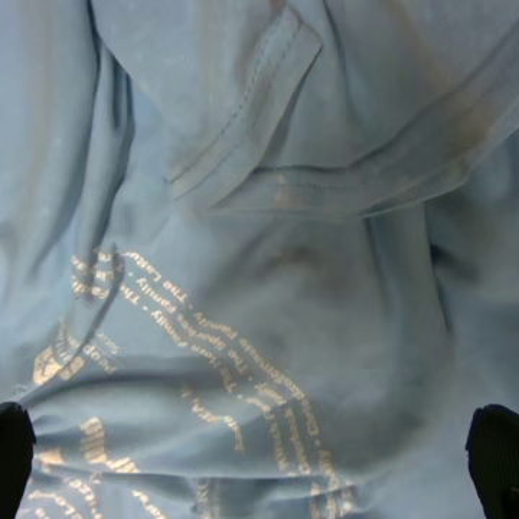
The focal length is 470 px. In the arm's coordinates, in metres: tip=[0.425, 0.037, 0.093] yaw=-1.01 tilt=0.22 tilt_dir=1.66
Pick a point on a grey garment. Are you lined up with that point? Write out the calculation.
Grey garment: pixel (251, 358)
Where the gripper would land: (300, 267)
Error right in the image ≈ -0.020 m
Error up in the image ≈ -0.044 m
Image right, in the arm's axes = (cos(yaw), sin(yaw)) = (cos(-1.01), sin(-1.01)) = (0.532, -0.847)
Image up, in the arm's axes = (-sin(yaw), cos(yaw)) = (0.847, 0.532)
Move = error right · image right + error up · image up = -0.020 · (0.532, -0.847) + (-0.044) · (0.847, 0.532) = (-0.048, -0.006) m
New position = tip + move = (0.425, 0.037) + (-0.048, -0.006) = (0.377, 0.031) m
Length of the move = √((-0.048)² + (-0.006)²) = 0.048 m
Lined up (within 0.02 m)? 0.048 ≥ 0.02, so no
